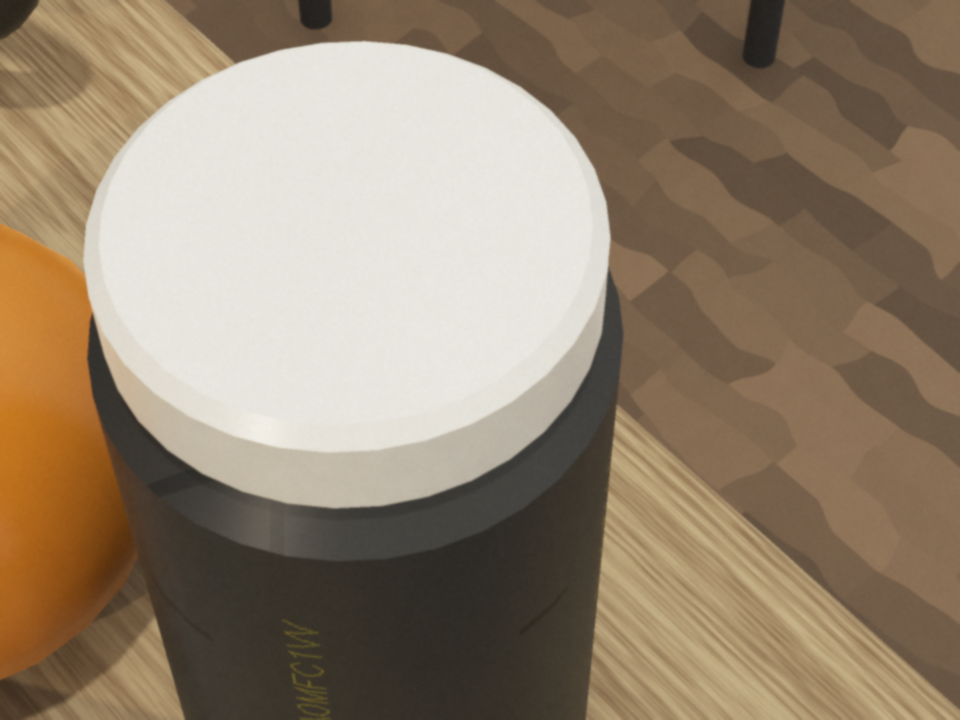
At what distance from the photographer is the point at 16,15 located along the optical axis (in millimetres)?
367

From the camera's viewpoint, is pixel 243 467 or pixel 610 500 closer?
pixel 243 467

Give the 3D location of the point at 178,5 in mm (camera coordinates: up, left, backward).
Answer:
(307, 261, -1714)

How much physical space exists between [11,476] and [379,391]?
95 mm

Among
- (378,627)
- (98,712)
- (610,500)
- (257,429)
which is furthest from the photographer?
(610,500)

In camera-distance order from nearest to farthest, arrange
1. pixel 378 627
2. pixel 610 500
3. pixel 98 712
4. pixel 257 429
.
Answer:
pixel 257 429, pixel 378 627, pixel 98 712, pixel 610 500

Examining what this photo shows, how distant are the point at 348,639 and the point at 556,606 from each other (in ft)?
0.10

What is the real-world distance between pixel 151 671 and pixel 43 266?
72 millimetres

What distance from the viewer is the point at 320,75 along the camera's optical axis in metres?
0.23

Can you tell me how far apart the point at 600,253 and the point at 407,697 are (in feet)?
0.21

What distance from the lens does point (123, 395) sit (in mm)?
219

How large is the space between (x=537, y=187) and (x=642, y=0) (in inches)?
60.26

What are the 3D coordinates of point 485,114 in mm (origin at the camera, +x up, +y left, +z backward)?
(28, -1, -226)

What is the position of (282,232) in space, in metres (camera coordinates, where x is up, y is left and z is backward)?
(0.014, 0.022, -0.216)

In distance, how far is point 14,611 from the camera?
287 mm

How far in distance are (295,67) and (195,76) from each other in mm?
180

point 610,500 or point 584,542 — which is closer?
point 584,542

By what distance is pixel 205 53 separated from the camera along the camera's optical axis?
16.12 inches

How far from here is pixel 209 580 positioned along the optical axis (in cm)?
22.9

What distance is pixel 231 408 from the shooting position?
0.20 m

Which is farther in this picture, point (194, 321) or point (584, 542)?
point (584, 542)

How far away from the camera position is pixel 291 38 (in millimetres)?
1691

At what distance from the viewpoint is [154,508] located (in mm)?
225
